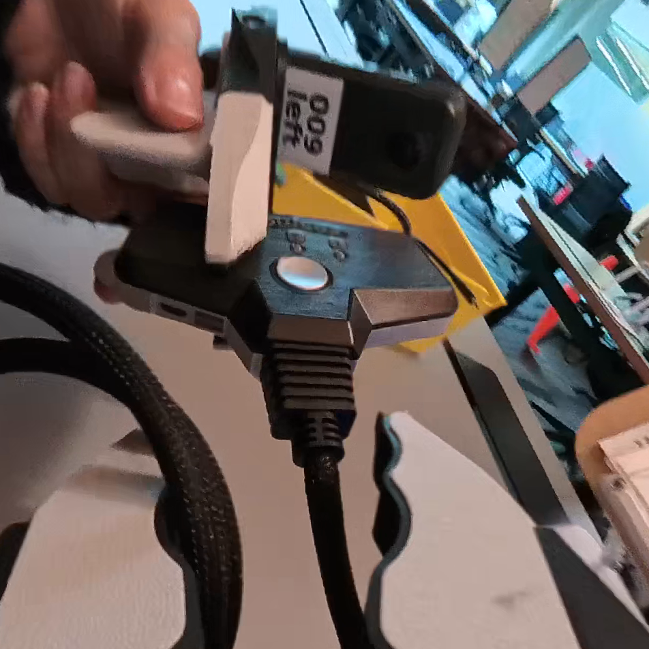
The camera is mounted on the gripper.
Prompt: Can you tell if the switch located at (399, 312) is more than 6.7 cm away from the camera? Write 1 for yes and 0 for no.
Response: 1

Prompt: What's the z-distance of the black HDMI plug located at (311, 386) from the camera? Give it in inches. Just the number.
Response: 5.2

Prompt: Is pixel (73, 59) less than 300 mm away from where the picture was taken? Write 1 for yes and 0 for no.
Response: 1

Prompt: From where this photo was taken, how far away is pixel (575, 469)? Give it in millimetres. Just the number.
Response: 2808

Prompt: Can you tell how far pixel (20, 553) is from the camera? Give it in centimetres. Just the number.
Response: 7.5

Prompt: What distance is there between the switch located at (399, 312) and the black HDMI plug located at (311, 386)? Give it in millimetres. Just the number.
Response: 42

